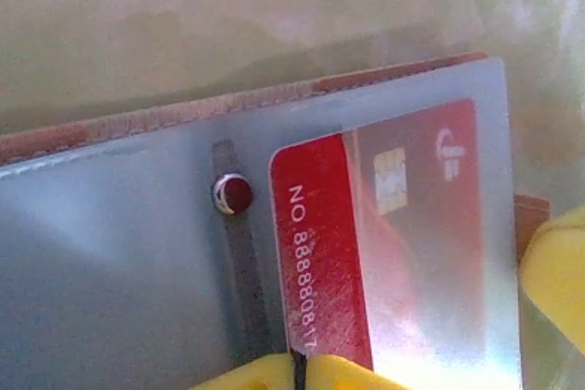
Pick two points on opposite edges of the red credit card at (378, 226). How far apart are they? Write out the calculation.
Physical size ≈ 4.2 cm
Edges: (371, 124), (389, 364)
Size in pixels = √((389 − 371)² + (364 − 124)²) = 241 px
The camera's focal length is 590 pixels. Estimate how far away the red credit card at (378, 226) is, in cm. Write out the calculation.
Depth = focal length × physical size ÷ size in pixels = 590 × 4.2 ÷ 241 = 10.3 cm
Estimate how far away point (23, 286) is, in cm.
6.6
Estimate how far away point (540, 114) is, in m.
0.168
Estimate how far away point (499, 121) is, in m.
0.120
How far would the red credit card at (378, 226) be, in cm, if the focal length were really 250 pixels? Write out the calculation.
Depth = focal length × physical size ÷ size in pixels = 250 × 4.2 ÷ 241 = 4.4 cm
